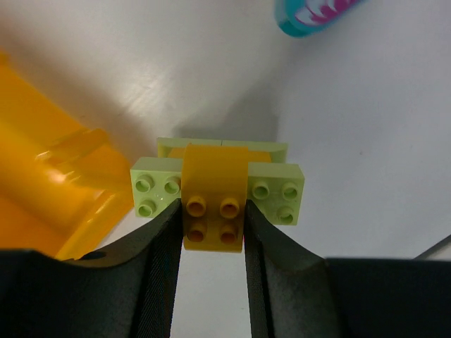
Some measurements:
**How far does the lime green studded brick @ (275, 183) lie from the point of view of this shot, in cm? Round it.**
15 centimetres.

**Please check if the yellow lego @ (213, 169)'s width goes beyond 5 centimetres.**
No.

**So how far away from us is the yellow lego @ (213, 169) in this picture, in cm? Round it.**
13 centimetres.

